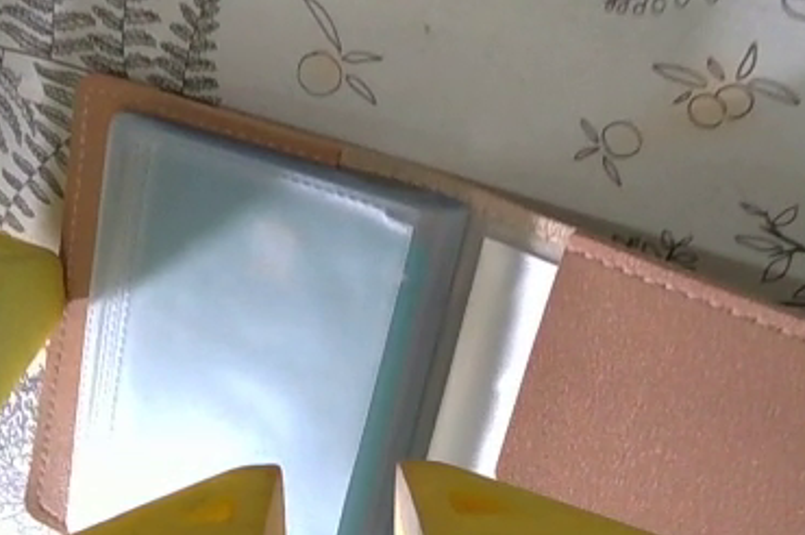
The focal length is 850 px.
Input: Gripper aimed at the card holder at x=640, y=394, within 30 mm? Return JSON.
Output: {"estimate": false}
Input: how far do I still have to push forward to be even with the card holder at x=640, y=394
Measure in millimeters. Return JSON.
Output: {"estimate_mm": 26}
